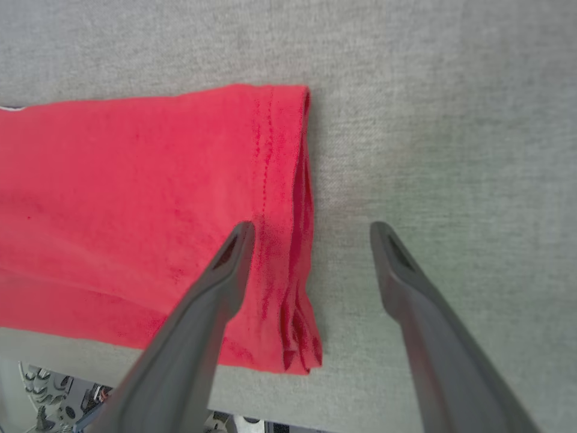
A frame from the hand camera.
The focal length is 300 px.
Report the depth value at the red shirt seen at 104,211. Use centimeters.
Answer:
Close to 14.6 cm.
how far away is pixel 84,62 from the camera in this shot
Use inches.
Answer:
It's 5.6 in away.
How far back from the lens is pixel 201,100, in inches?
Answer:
It's about 4.8 in away.
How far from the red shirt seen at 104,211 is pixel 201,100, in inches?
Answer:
I'd say 2.9 in.
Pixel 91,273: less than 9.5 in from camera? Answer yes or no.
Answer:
Yes.
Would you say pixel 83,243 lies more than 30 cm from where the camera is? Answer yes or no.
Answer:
No.
